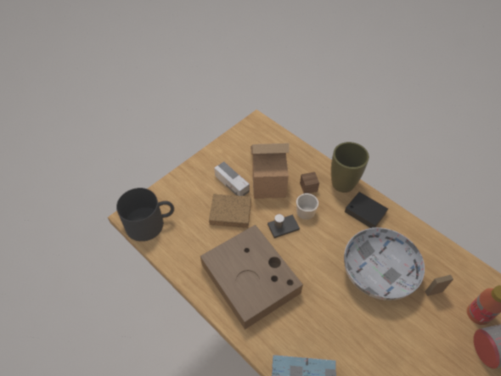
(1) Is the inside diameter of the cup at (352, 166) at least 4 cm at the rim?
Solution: Yep.
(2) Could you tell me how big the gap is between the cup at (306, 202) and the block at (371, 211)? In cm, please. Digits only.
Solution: 7
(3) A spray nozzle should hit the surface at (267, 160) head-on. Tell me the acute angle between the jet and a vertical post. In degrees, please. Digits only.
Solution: 0
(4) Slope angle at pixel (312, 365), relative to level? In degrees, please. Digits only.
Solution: 0
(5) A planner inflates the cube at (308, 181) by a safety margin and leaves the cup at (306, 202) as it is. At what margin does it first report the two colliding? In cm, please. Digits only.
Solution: 3
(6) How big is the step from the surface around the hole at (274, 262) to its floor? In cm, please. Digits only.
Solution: 3
